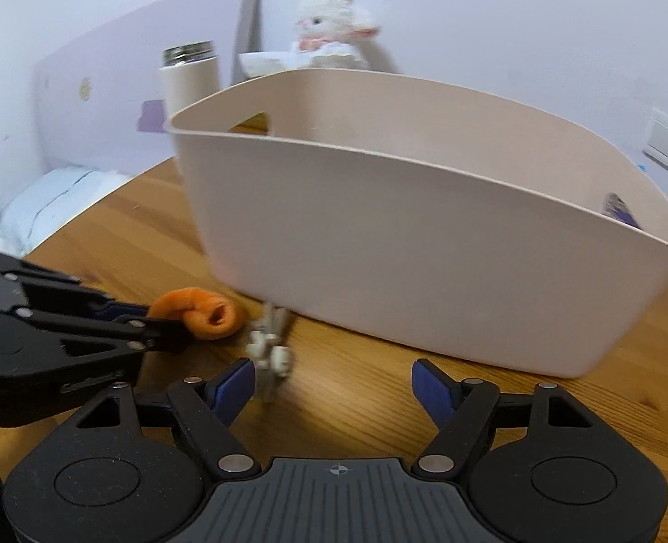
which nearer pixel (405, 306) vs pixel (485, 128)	pixel (405, 306)
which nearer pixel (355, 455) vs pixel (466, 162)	pixel (355, 455)
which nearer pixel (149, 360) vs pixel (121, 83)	pixel (149, 360)
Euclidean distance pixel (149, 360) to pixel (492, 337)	19.6 cm
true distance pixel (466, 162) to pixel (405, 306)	19.1 cm
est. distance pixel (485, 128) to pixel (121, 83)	97.7 cm
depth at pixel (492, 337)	15.6 cm
